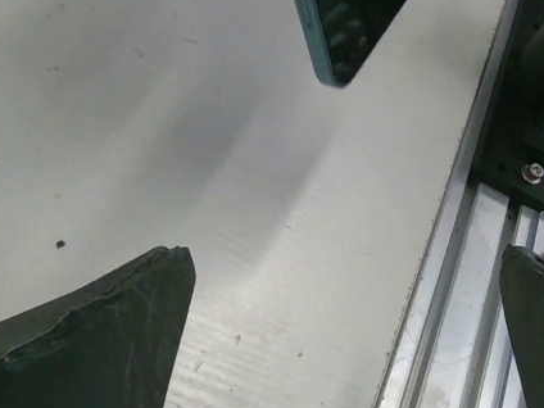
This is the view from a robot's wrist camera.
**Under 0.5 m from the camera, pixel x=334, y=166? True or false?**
True.

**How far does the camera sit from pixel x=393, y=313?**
277 mm.

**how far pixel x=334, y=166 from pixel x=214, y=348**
117 mm.

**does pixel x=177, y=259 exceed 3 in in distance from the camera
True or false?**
True.

